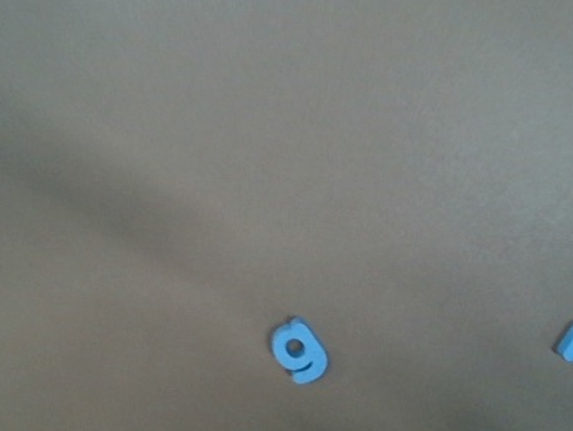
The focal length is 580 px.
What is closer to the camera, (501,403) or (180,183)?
(180,183)

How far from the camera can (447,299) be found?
1.014ft

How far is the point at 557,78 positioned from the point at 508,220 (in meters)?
0.073

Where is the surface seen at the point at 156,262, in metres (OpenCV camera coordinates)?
(-0.068, 0.025, 0.300)

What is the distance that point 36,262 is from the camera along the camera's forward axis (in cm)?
29.7

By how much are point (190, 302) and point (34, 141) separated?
0.113 metres

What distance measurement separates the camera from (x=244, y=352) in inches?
12.24

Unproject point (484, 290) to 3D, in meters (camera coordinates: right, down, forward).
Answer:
(0.106, 0.041, 0.309)

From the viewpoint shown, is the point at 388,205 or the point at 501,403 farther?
the point at 501,403

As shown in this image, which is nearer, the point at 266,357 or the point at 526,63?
the point at 526,63

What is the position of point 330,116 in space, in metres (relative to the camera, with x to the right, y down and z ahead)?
(0.021, -0.048, 0.288)

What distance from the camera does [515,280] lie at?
12.13 inches

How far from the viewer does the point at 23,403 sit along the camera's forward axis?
1.023ft

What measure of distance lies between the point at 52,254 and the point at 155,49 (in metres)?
0.117

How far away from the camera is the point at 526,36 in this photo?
0.284 m

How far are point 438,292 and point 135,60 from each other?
194 mm

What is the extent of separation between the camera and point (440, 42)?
11.15 inches

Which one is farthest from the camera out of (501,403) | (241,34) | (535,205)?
(501,403)

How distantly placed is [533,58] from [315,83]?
10.6 centimetres

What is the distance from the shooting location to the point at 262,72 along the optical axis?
28.3 cm

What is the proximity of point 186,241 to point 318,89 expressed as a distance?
0.101m

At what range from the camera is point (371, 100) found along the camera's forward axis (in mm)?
287

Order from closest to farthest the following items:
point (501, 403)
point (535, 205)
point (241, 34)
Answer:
point (241, 34)
point (535, 205)
point (501, 403)
